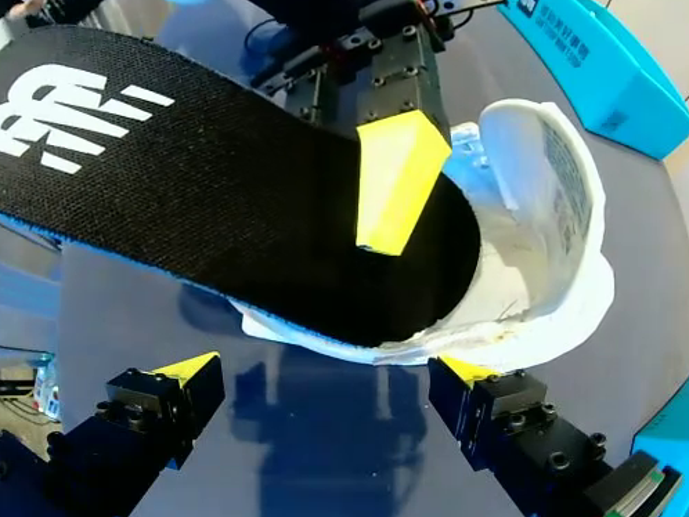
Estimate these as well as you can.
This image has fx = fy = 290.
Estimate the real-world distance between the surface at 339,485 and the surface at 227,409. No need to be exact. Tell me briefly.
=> approx 0.10 m
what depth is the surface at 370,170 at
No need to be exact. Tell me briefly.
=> Approximately 0.08 m.
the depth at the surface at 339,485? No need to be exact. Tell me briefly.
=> The camera is 0.16 m from the surface at 339,485.
